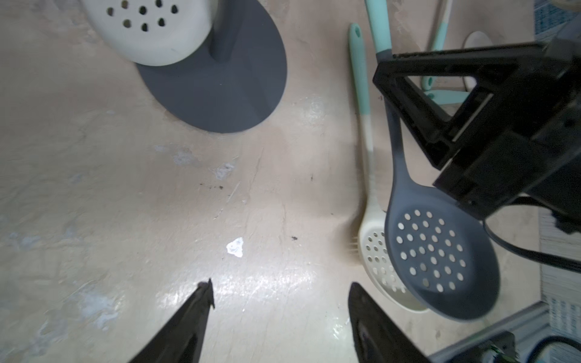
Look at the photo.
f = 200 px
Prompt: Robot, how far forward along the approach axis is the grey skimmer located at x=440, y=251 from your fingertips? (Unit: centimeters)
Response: 6.0 cm.

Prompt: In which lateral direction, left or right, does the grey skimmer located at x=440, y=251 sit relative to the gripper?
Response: Right.

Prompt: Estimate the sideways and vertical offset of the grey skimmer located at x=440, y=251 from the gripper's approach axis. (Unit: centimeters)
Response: Right by 13.1 cm, down by 3.9 cm.

